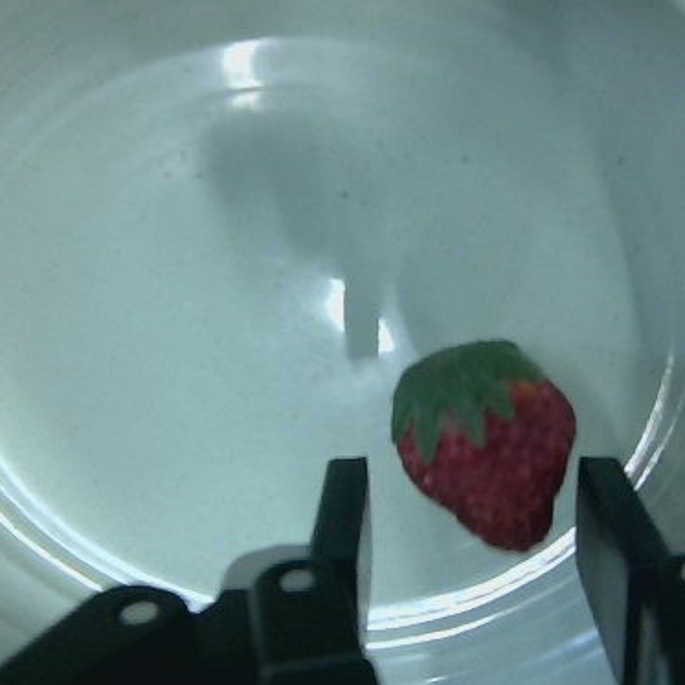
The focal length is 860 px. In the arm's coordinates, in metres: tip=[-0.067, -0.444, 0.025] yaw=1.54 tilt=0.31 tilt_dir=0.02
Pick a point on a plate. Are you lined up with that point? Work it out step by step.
Plate: pixel (190, 147)
Where the gripper would land: (476, 509)
Gap right in the picture ≈ -0.048 m
Gap up in the picture ≈ 0.064 m
Picture right, in the arm's axes = (cos(yaw), sin(yaw)) = (cos(1.54), sin(1.54)) = (0.031, 1.000)
Picture up, in the arm's axes = (-sin(yaw), cos(yaw)) = (-1.000, 0.031)
Move = gap right · picture right + gap up · picture up = -0.048 · (0.031, 1.000) + 0.064 · (-1.000, 0.031) = (-0.065, -0.046) m
Target = tip + move = (-0.067, -0.444) + (-0.065, -0.046) = (-0.132, -0.490) m
Length of the move = √((-0.065)² + (-0.046)²) = 0.080 m
Lined up (within 0.02 m)? 0.080 ≥ 0.02, so no
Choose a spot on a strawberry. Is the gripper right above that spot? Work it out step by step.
Strawberry: pixel (483, 432)
Where the gripper would land: (476, 509)
Gap right in the picture ≈ 0.001 m
Gap up in the picture ≈ 0.018 m
Picture right, in the arm's axes = (cos(yaw), sin(yaw)) = (cos(1.54), sin(1.54)) = (0.031, 1.000)
Picture up, in the arm's axes = (-sin(yaw), cos(yaw)) = (-1.000, 0.031)
Move = gap right · picture right + gap up · picture up = 0.001 · (0.031, 1.000) + 0.018 · (-1.000, 0.031) = (-0.018, 0.002) m
Target = tip + move = (-0.067, -0.444) + (-0.018, 0.002) = (-0.085, -0.442) m
Length of the move = √((-0.018)² + 0.002²) = 0.018 m
Lined up (within 0.02 m)? 0.018 < 0.02, so yes
